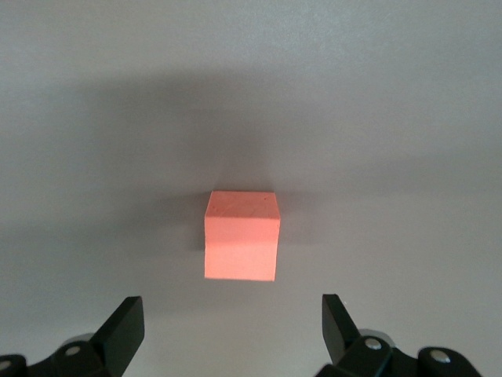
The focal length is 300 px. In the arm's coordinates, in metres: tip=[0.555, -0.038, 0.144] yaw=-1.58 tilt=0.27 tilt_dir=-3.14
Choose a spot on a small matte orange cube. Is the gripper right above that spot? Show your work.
Small matte orange cube: at (241, 234)
Spot straight below the gripper: (238, 218)
Gap right in the picture: about 0.003 m
Gap up in the picture: about -0.012 m
Picture right, in the arm's axes = (cos(yaw), sin(yaw)) = (cos(-1.58), sin(-1.58)) = (-0.009, -1.000)
Picture up, in the arm's axes = (-sin(yaw), cos(yaw)) = (1.000, -0.009)
Move = gap right * picture right + gap up * picture up = 0.003 * (-0.009, -1.000) + (-0.012) * (1.000, -0.009) = (-0.012, -0.003) m
Target = tip + move = (0.555, -0.038) + (-0.012, -0.003) = (0.543, -0.041) m
Distance to move = sqrt((-0.012)^2 + (-0.003)^2) = 0.012 m
Lined up (within 0.02 m)? 0.012 < 0.02, so yes
